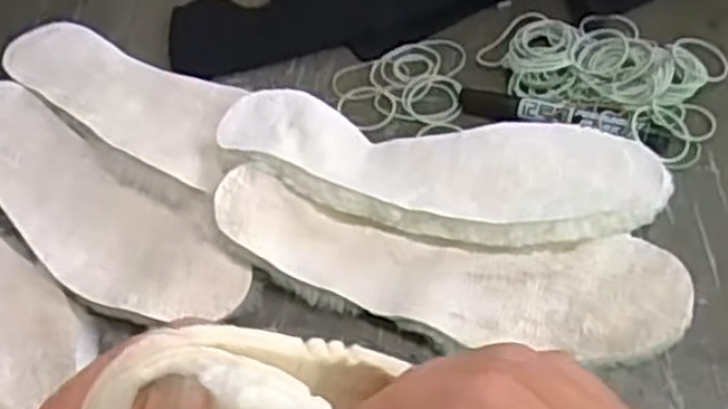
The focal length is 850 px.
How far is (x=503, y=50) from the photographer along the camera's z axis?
618mm

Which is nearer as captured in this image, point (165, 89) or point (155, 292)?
point (155, 292)

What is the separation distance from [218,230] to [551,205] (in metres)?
0.202

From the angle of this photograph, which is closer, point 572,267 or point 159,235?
point 572,267

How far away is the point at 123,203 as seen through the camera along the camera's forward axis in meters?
0.562

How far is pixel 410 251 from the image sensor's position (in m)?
0.515

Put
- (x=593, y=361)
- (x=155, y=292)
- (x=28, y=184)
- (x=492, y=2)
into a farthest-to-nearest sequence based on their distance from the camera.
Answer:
(x=492, y=2) → (x=28, y=184) → (x=155, y=292) → (x=593, y=361)

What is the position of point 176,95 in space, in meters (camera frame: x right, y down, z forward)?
(-0.130, -0.076, 0.613)

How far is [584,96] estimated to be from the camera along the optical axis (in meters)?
0.573

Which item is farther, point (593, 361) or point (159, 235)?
point (159, 235)

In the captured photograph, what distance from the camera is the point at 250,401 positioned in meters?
0.209

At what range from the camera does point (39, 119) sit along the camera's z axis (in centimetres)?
61.8

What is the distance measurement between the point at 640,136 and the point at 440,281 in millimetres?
165

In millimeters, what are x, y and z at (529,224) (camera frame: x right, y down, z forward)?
(97, 11, 492)

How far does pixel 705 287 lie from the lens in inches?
19.20

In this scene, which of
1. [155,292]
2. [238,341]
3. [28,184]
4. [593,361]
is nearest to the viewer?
[238,341]

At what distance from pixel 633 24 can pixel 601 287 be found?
22.9 cm

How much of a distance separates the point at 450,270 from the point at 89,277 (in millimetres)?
221

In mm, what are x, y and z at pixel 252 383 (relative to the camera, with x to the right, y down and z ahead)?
(-28, 45, 212)

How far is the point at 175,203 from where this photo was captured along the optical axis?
54.8 centimetres

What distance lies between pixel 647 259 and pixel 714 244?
5.3 cm

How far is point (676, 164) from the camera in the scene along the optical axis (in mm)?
538

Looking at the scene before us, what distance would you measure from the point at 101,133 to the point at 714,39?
0.426 metres
